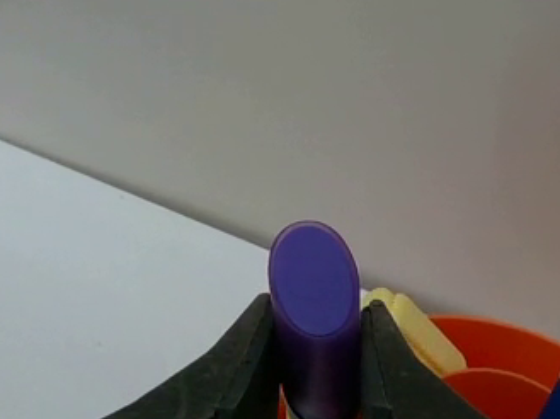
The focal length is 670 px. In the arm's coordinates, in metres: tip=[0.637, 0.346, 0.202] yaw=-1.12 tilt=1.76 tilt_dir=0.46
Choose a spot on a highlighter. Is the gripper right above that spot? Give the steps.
Highlighter: at (314, 293)
Spot straight below the gripper: (320, 314)
Gap right in the image ≈ -0.002 m
Gap up in the image ≈ -0.015 m (measured parallel to the ground, though from here the point appears above the landing spot)
Image right, in the arm's axes = (cos(yaw), sin(yaw)) = (cos(-1.12), sin(-1.12)) = (0.436, -0.900)
Image up, in the arm's axes = (-sin(yaw), cos(yaw)) = (0.900, 0.436)
Move = gap right · image right + gap up · image up = -0.002 · (0.436, -0.900) + (-0.015) · (0.900, 0.436) = (-0.014, -0.005) m
New position = tip + move = (0.637, 0.346) + (-0.014, -0.005) = (0.623, 0.341) m
Distance to move = √((-0.014)² + (-0.005)²) = 0.015 m
Lined up (within 0.02 m)? 0.015 < 0.02, so yes
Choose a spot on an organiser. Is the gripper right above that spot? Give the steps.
Organiser: at (537, 394)
Spot straight below the gripper: (320, 314)
Gap right in the image ≈ 0.068 m
Gap up in the image ≈ 0.024 m (measured parallel to the ground, though from here the point appears below the landing spot)
Image right, in the arm's axes = (cos(yaw), sin(yaw)) = (cos(-1.12), sin(-1.12)) = (0.436, -0.900)
Image up, in the arm's axes = (-sin(yaw), cos(yaw)) = (0.900, 0.436)
Move = gap right · image right + gap up · image up = 0.068 · (0.436, -0.900) + 0.024 · (0.900, 0.436) = (0.051, -0.051) m
New position = tip + move = (0.637, 0.346) + (0.051, -0.051) = (0.688, 0.295) m
Distance to move = √(0.051² + (-0.051)²) = 0.072 m
Lined up (within 0.02 m)? 0.072 ≥ 0.02, so no
